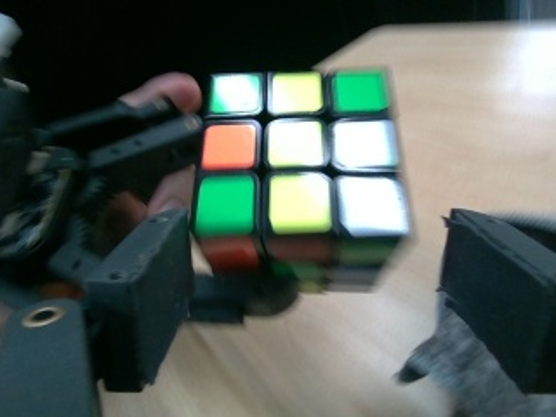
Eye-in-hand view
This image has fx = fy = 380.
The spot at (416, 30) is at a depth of 57.8 cm.
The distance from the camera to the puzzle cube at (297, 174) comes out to 11.4 cm.
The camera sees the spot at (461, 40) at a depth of 48.9 cm.
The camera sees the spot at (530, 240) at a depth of 7.9 cm.
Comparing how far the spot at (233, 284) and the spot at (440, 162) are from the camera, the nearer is the spot at (233, 284).
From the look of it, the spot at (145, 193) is 16.9 cm from the camera.
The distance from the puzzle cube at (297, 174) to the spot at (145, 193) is 8.5 cm.
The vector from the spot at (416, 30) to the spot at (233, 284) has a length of 59.2 cm.
